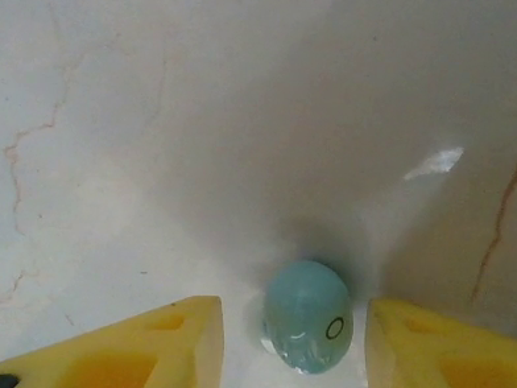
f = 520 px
### How far into the scene is the light blue earbud, counting from the camera? No need to be exact.
0.09 m.

### Exceeds 0.028 m in width: the light blue earbud?
No.

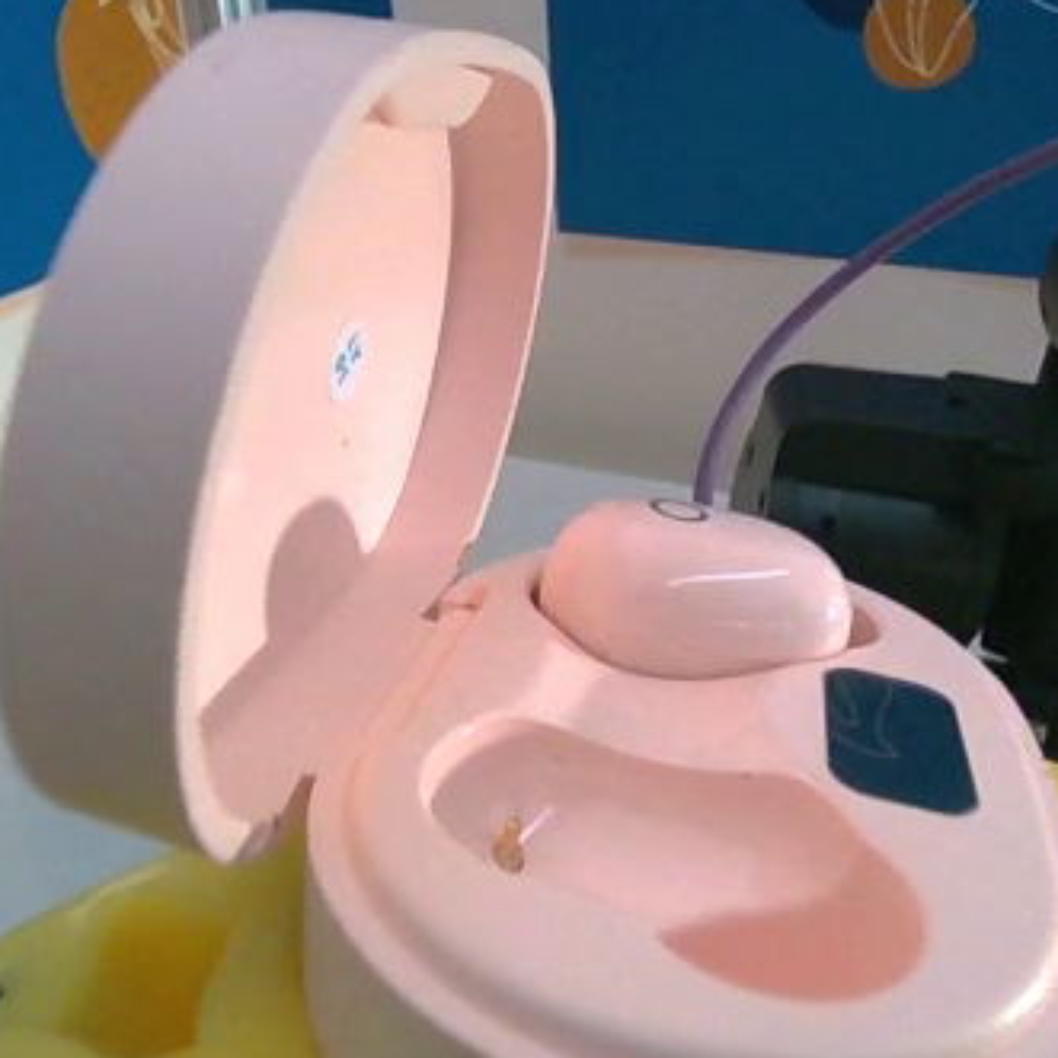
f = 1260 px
### How far into the scene is the peach-pink earbud, counting from the camera? No need to be exact.
0.10 m.

